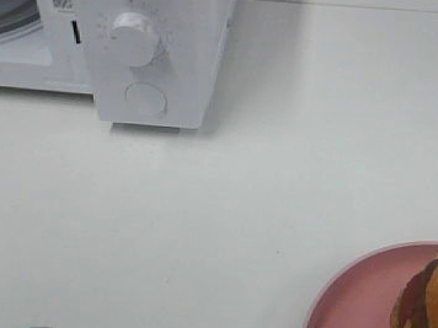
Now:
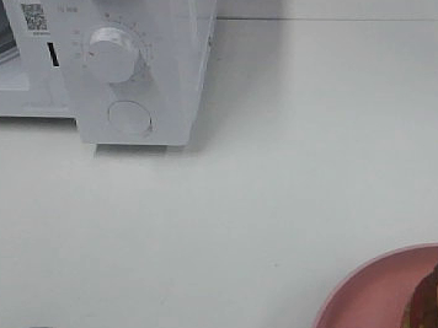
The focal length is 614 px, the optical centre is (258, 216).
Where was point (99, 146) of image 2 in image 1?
[114, 124]
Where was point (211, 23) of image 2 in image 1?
[230, 5]
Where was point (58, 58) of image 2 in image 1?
[81, 36]
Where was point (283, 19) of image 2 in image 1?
[303, 2]
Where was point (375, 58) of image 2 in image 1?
[390, 50]
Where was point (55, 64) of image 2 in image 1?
[78, 42]
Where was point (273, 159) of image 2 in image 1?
[283, 146]
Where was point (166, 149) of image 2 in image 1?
[179, 130]
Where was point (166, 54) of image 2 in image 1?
[185, 41]
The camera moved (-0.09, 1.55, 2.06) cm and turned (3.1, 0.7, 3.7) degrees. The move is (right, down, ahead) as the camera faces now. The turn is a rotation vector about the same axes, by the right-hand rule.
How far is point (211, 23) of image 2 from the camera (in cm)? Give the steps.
Same point in image 1: (230, 5)
Lens distortion: small
Without the rotation = (230, 5) rotated by (-3.1, -0.7, -3.7) degrees = (211, 44)
Shift in y = 44 - 23 = 21 px
Pixels from centre = 44 - 216 = -172 px
Depth = (focal length × move down - pixels from centre × move ahead) / shift = (614 × 1.55 - (-172) × 2.06) / 21 = (951.7 - (-354.32)) / 21 = 1306.02 / 21 = 62.2 cm
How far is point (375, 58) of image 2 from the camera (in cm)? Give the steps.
Same point in image 1: (390, 50)
Lens distortion: small
Without the rotation = (390, 50) rotated by (-3.1, -0.7, -3.7) degrees = (371, 78)
Shift in y = 78 - 58 = 20 px
Pixels from centre = 78 - 216 = -138 px
Depth = (focal length × move down - pixels from centre × move ahead) / shift = (614 × 1.55 - (-138) × 2.06) / 20 = (951.7 - (-284.28)) / 20 = 1235.98 / 20 = 61.8 cm
